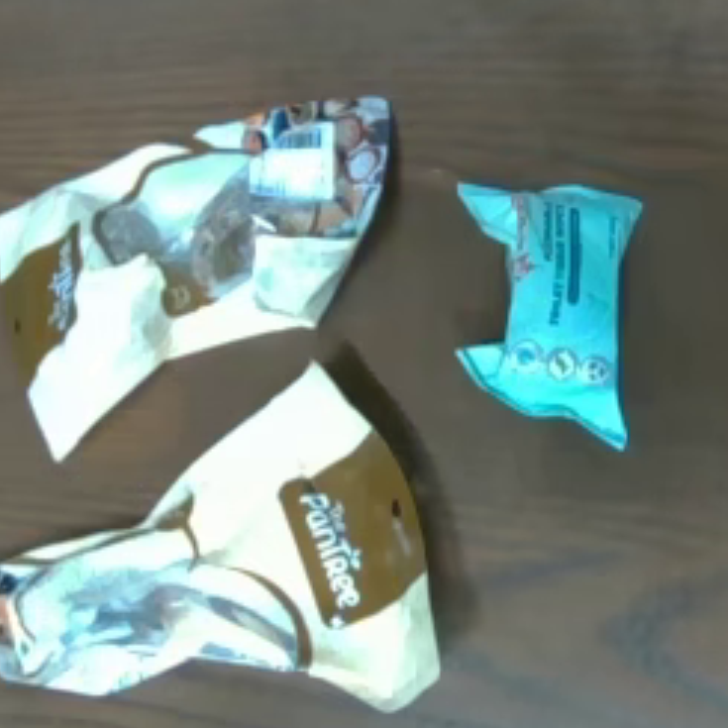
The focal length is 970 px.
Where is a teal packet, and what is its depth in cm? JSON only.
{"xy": [551, 369], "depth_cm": 40.4}
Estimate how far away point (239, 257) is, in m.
0.449
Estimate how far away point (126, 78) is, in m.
0.538
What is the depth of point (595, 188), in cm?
46.7
